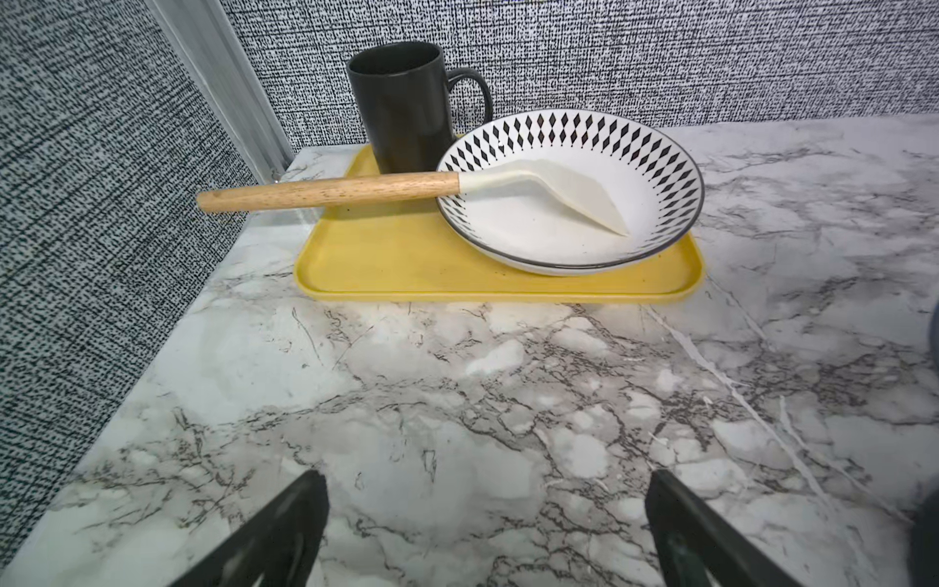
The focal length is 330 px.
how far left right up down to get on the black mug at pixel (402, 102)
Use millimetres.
60 mm to the left, then 101 mm up
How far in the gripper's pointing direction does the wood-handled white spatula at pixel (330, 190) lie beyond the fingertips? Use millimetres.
~194 mm
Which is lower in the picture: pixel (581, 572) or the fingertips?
pixel (581, 572)
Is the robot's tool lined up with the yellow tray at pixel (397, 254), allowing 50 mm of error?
nope
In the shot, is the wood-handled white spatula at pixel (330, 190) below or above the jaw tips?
above
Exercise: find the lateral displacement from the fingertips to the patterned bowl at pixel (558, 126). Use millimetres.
77 mm to the right
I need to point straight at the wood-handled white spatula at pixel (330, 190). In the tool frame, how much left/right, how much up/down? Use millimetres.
113 mm to the left, then 45 mm up
